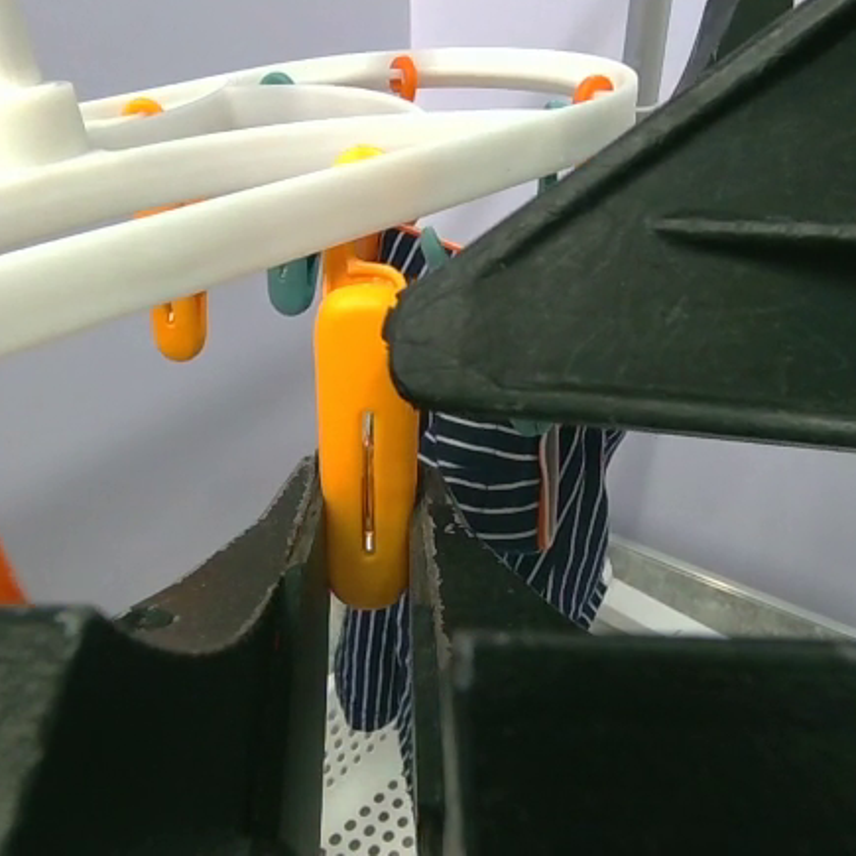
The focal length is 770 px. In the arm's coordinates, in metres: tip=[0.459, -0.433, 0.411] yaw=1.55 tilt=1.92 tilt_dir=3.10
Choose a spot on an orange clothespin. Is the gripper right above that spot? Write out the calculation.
Orange clothespin: pixel (366, 414)
Going straight down, the gripper lands at: (379, 480)
Gap right in the image ~ 0.000 m
Gap up in the image ~ -0.023 m (as if seen from straight overhead; perspective puts the point's pixel above the landing spot)
Image right, in the arm's axes = (cos(yaw), sin(yaw)) = (cos(1.55), sin(1.55)) = (0.021, 1.000)
Image up, in the arm's axes = (-sin(yaw), cos(yaw)) = (-1.000, 0.021)
Move = gap right * image right + gap up * image up = 0.000 * (0.021, 1.000) + (-0.023) * (-1.000, 0.021) = (0.023, 0.000) m
New position = tip + move = (0.459, -0.433) + (0.023, 0.000) = (0.482, -0.433) m
Length of the move = sqrt(0.023**2 + 0.000**2) = 0.023 m
Lined up (within 0.02 m)? 0.023 >= 0.02, so no
